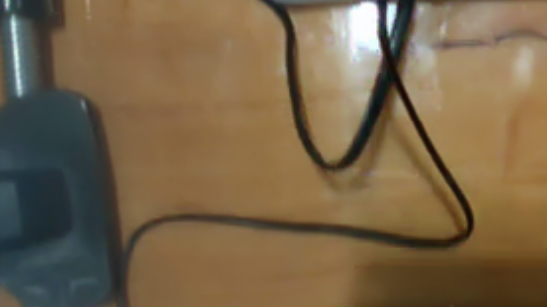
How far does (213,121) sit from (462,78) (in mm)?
110

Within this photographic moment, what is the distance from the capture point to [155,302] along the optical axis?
1.319 feet

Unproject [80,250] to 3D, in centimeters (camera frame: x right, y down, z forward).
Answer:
(-7.9, 4.0, 37.4)

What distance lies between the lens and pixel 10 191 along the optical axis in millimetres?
365

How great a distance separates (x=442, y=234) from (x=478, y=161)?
0.116 ft

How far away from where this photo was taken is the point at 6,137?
1.215 ft

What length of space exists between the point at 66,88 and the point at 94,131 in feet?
0.107

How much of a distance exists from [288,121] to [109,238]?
0.090 meters

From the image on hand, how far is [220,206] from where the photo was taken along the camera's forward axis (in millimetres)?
396

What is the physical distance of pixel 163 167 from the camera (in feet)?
1.307

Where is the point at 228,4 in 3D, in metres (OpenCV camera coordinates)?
(-0.019, -0.065, 0.390)

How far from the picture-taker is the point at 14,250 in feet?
1.211

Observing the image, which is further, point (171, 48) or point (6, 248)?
point (171, 48)

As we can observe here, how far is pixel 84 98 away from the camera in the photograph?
38.8 cm

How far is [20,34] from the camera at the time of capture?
37.6cm

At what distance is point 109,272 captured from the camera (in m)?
0.378

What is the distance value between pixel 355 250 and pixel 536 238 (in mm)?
78

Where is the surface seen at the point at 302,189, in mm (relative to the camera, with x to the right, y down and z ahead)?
(13, 16, 391)

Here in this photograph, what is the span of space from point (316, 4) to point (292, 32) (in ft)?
0.052

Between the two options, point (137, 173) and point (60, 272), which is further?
point (137, 173)

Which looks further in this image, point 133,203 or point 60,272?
point 133,203
